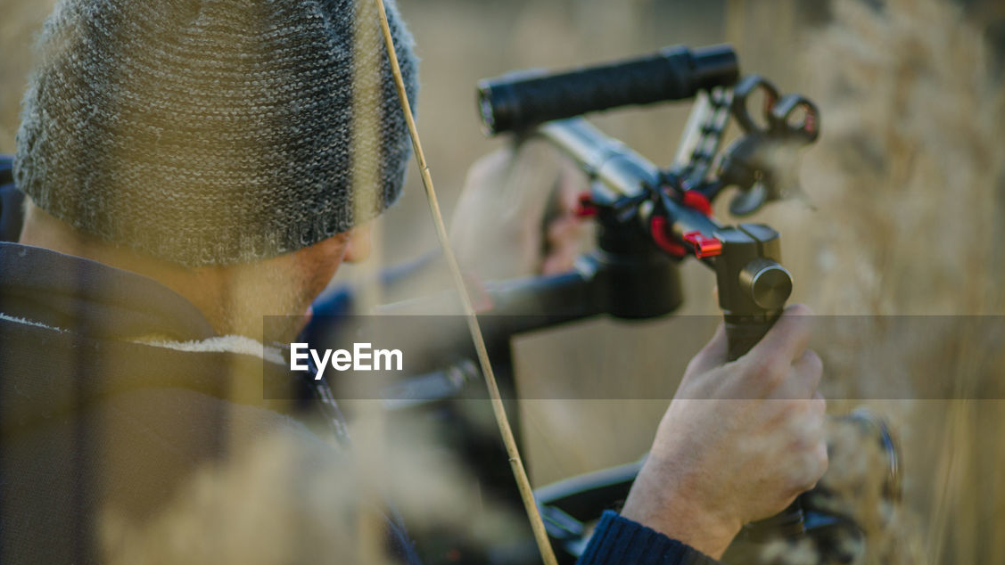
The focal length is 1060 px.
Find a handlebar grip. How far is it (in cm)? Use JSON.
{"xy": [604, 86], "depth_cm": 64.4}
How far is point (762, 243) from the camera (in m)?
0.50
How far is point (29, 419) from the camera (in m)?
0.47
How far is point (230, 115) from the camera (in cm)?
49.8
